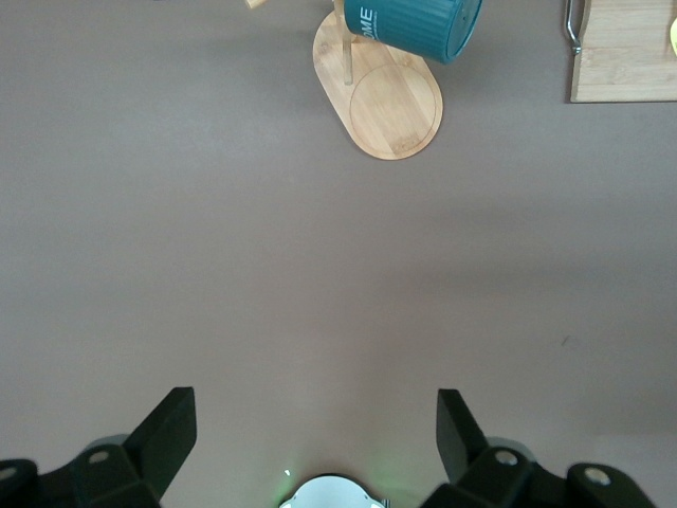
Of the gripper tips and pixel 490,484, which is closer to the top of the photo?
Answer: The gripper tips.
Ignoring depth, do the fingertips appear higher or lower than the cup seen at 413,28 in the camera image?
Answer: Lower.
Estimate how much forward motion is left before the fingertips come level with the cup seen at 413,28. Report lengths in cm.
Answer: ~19.4 cm.
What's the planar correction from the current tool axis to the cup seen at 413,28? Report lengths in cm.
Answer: Right 6.9 cm, up 23.7 cm.
